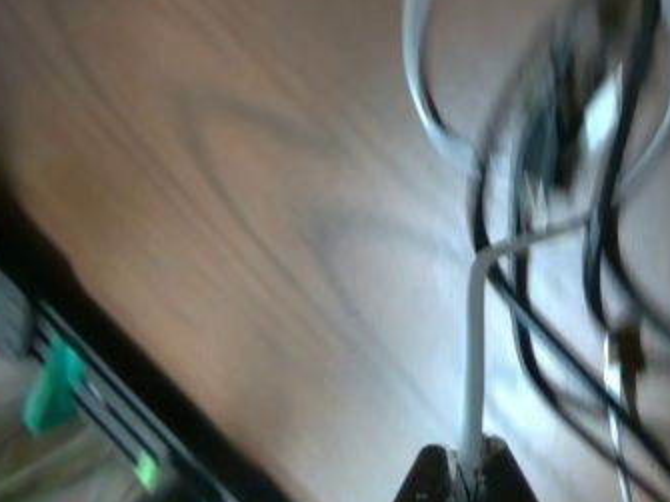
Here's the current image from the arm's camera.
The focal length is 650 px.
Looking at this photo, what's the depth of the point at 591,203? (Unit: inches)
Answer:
Around 8.7 inches.
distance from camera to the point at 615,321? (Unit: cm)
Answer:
About 22.5 centimetres.
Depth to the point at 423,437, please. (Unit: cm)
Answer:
Approximately 29.9 centimetres.
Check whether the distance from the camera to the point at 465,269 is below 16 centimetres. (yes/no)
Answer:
No
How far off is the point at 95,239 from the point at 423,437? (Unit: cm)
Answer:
Around 23.8 centimetres.
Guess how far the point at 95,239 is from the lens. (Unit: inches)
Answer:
It's about 16.5 inches away.
